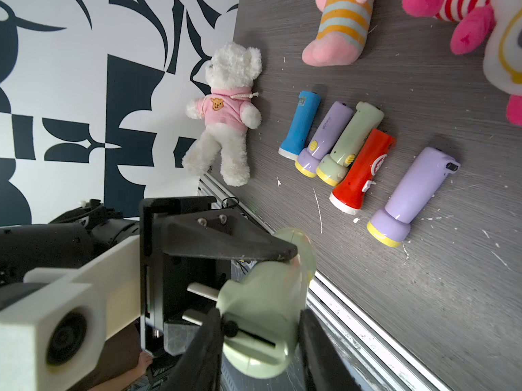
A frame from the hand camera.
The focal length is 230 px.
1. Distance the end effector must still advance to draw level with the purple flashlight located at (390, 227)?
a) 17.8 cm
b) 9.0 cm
a) 17.8 cm
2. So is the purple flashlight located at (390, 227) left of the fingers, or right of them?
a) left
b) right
b) right
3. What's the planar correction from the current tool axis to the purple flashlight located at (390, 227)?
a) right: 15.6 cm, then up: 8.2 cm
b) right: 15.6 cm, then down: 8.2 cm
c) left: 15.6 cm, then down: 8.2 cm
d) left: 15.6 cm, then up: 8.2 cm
b) right: 15.6 cm, then down: 8.2 cm
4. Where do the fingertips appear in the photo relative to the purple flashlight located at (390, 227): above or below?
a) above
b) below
b) below
